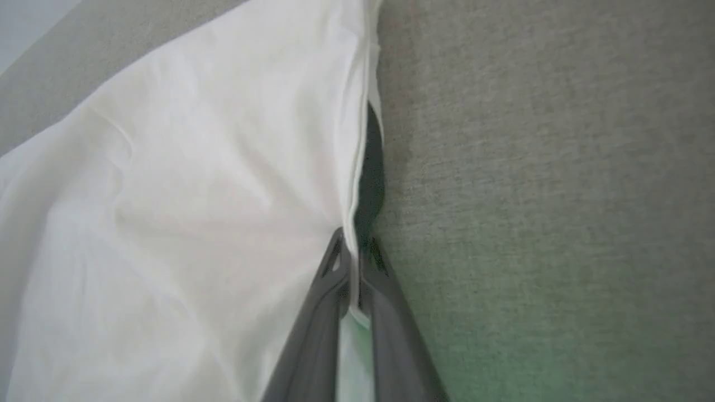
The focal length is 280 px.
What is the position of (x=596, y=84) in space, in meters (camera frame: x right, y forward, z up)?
(0.078, 0.085, 0.038)

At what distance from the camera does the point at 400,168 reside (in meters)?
0.103

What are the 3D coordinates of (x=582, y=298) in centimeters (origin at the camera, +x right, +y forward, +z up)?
(6.7, 7.8, -2.9)

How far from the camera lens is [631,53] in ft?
0.272

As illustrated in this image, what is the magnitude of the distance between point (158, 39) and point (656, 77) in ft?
0.812

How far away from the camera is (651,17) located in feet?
0.271

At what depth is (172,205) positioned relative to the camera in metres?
0.127

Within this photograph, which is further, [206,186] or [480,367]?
[206,186]

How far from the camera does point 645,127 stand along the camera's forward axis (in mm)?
79

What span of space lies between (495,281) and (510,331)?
1.5 centimetres

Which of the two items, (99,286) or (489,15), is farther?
(99,286)

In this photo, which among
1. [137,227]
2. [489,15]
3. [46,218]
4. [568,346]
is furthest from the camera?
[46,218]

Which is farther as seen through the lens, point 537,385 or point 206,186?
point 206,186

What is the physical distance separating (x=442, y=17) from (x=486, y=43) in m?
0.022

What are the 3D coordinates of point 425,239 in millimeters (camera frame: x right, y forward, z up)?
(25, 96, -13)

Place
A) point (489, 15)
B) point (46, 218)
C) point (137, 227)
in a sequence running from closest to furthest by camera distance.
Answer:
point (489, 15) → point (137, 227) → point (46, 218)

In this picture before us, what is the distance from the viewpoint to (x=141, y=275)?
12.9cm

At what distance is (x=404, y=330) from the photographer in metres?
0.063

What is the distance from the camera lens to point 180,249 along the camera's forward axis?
0.123 m

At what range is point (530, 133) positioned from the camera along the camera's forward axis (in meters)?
0.089

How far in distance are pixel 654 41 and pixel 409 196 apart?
0.304 ft

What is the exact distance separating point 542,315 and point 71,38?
0.402 metres

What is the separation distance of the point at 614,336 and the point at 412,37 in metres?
0.121
